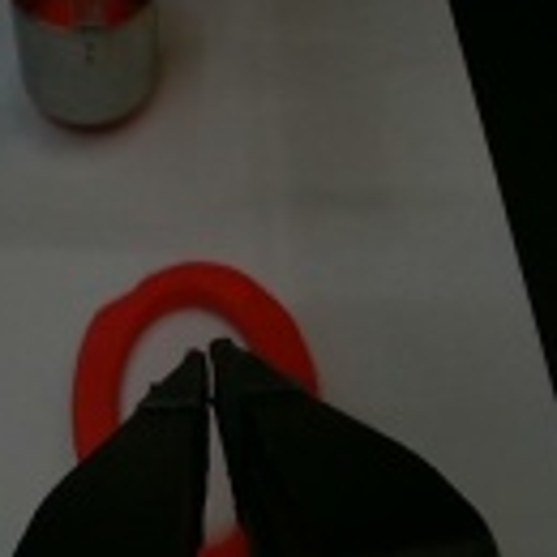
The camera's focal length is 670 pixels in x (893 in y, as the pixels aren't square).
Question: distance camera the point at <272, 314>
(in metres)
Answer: Somewhere near 0.222 metres.

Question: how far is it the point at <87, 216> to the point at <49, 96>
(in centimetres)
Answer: Just about 3.8 centimetres.

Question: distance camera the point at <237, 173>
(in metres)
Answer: Somewhere near 0.253 metres.

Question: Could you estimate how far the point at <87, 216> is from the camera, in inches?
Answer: Looks like 9.4 inches.

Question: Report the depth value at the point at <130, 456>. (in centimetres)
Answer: About 9.5 centimetres from the camera.

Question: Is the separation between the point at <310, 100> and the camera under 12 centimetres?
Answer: No

